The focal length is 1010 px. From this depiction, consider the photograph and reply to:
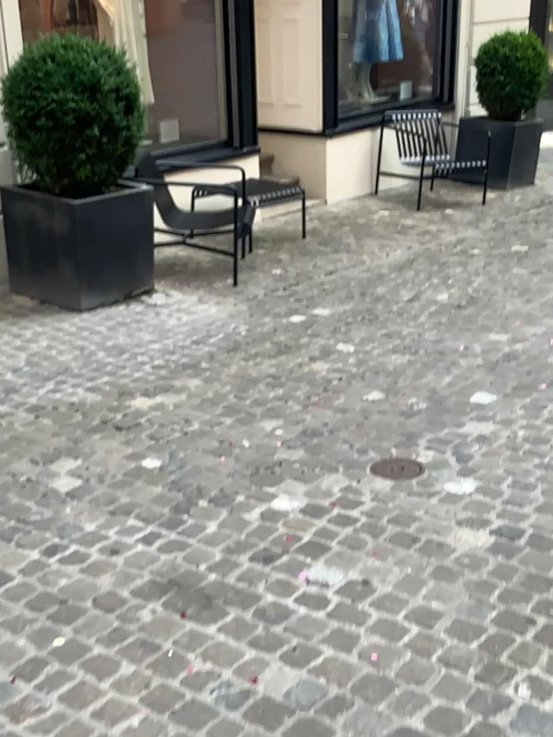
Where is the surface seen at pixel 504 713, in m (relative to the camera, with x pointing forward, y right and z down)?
(2.12, 0.49, 0.74)

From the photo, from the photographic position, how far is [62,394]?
4.27 m

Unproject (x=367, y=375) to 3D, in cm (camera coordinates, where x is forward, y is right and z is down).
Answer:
(429, 39, 3)

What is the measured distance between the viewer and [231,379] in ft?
14.3

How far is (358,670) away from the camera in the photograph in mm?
2294

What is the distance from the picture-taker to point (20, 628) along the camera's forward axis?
254cm

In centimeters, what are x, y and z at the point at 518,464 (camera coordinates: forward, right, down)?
(332, 80, 32)

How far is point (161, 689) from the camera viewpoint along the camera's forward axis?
7.43 ft

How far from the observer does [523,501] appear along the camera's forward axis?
305cm

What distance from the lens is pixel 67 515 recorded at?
314 centimetres

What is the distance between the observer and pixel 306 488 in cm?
324

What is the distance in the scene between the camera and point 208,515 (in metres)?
3.09
